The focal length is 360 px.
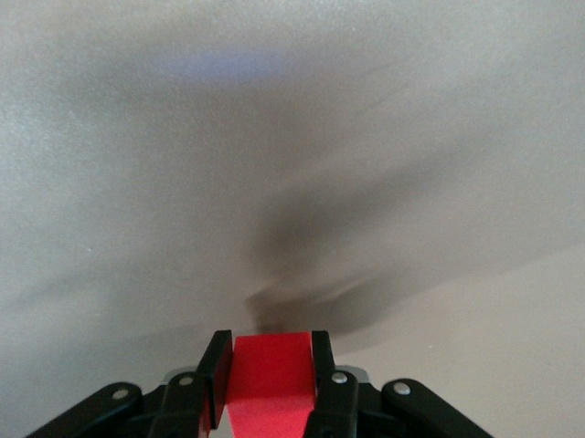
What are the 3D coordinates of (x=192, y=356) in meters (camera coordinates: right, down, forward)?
(-0.053, 0.070, 0.182)

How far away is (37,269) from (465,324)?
0.670 ft

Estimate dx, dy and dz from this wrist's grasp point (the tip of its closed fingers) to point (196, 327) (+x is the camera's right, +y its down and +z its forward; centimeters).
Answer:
(-3.7, -0.8, 0.8)

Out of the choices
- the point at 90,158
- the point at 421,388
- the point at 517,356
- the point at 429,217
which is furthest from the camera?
the point at 517,356

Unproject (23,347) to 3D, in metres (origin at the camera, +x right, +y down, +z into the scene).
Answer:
(-0.133, 0.062, 0.172)

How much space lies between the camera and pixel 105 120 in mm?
123

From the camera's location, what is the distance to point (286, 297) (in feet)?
0.546

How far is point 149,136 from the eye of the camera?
126 mm

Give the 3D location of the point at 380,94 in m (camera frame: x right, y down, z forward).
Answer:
(0.030, -0.044, 0.124)

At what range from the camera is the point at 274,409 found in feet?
0.438

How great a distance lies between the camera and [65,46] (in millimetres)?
111

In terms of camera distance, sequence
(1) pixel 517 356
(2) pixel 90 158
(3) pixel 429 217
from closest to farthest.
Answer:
(2) pixel 90 158, (3) pixel 429 217, (1) pixel 517 356

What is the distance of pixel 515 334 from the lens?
7.40 inches

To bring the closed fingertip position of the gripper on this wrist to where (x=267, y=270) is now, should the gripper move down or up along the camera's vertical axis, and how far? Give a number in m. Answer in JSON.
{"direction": "up", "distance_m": 0.037}

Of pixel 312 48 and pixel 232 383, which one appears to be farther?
pixel 232 383

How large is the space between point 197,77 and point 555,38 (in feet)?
0.396

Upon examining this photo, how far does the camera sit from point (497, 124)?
131 millimetres

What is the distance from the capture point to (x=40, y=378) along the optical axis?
18.4 cm

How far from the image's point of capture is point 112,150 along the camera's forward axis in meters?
0.128

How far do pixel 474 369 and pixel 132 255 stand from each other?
19.3 centimetres

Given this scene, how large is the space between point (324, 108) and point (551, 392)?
22.7 centimetres

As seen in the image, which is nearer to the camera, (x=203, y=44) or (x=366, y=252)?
(x=203, y=44)

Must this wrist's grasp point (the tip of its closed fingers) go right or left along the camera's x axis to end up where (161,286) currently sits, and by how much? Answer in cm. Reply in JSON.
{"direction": "left", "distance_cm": 4.9}

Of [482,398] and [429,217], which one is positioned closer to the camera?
[429,217]

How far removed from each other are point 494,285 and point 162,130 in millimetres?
163

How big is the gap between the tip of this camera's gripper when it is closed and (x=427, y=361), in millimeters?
92

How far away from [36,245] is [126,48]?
9.1 centimetres
